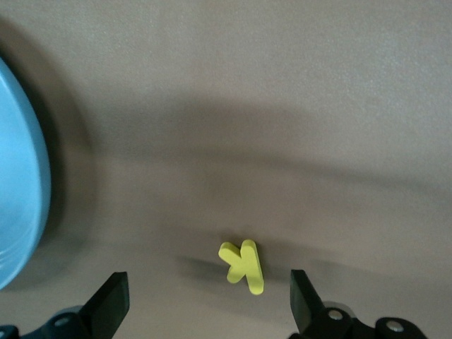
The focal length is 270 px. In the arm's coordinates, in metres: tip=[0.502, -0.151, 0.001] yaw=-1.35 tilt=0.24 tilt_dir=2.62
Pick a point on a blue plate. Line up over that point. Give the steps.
Blue plate: pixel (25, 206)
Spot straight below the gripper: (214, 265)
Gap right in the picture ≈ -0.122 m
Gap up in the picture ≈ 0.038 m
Picture right, in the arm's axes = (cos(yaw), sin(yaw)) = (cos(-1.35), sin(-1.35)) = (0.219, -0.976)
Picture up, in the arm's axes = (-sin(yaw), cos(yaw)) = (0.976, 0.219)
Move = gap right × picture right + gap up × picture up = -0.122 × (0.219, -0.976) + 0.038 × (0.976, 0.219) = (0.010, 0.127) m
Target = tip + move = (0.502, -0.151) + (0.010, 0.127) = (0.512, -0.024) m
Distance to move = √(0.010² + 0.127²) = 0.127 m
Lined up to begin with (within 0.02 m)? 0.127 ≥ 0.02, so no
